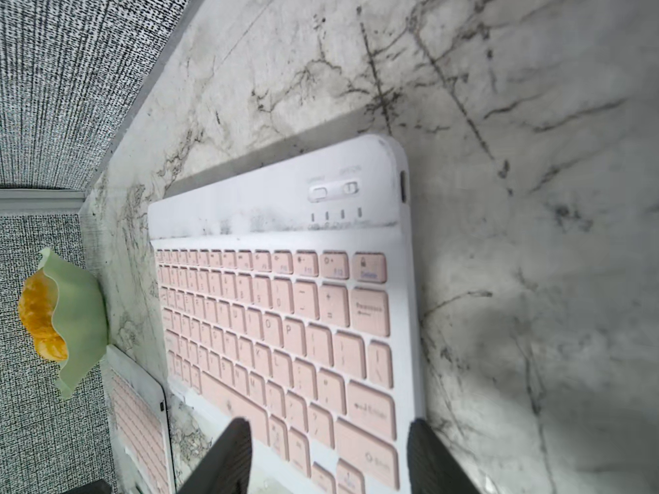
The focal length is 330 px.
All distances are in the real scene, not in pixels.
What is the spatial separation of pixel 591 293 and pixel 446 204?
0.140 ft

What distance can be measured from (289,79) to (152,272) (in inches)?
10.38

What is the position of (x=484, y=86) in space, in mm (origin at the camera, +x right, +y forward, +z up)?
(43, 93, 42)

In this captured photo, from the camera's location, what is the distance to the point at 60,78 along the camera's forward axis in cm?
34.6

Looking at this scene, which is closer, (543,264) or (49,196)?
(543,264)

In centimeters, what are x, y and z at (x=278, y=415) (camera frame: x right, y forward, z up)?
(-2.5, 16.1, -7.7)

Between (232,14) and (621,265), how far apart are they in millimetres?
203

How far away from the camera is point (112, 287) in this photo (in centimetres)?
48.0

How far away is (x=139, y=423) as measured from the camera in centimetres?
41.9

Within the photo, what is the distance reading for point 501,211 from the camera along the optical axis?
0.302 feet

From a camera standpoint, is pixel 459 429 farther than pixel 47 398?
No

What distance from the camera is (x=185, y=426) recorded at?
0.307 m

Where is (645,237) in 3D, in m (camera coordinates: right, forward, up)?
(0.069, 0.072, 0.002)

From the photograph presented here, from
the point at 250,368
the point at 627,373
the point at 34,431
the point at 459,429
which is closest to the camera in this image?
the point at 627,373

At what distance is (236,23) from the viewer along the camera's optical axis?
0.594ft

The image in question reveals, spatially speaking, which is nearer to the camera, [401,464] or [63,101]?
[401,464]

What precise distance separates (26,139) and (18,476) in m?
0.570

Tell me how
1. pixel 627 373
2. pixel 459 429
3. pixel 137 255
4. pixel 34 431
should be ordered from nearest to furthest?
pixel 627 373, pixel 459 429, pixel 137 255, pixel 34 431

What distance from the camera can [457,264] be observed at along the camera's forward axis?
0.337 ft

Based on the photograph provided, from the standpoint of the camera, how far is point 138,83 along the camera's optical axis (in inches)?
14.10

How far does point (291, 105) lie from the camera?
0.504 feet

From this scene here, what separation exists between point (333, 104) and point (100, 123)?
17.15 inches

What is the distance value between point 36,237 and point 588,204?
2.853ft
